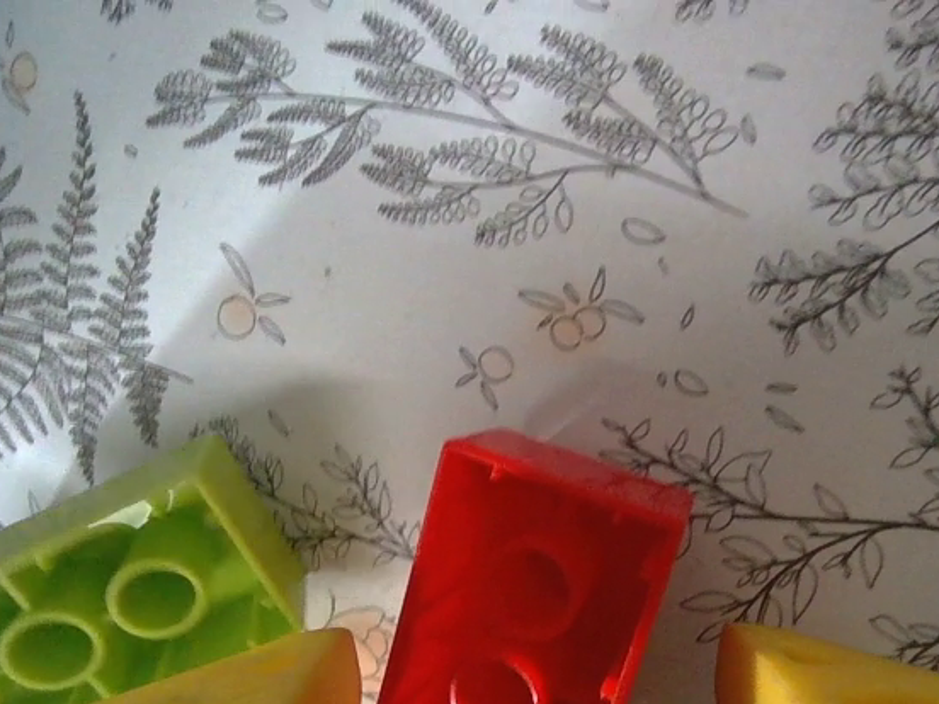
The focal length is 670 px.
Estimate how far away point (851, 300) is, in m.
0.09
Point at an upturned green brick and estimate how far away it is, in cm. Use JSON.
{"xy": [101, 596], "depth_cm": 10.1}
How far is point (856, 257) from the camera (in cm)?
9.0
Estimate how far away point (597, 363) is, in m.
0.10
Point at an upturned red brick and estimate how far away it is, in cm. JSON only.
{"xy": [526, 647], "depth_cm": 8.6}
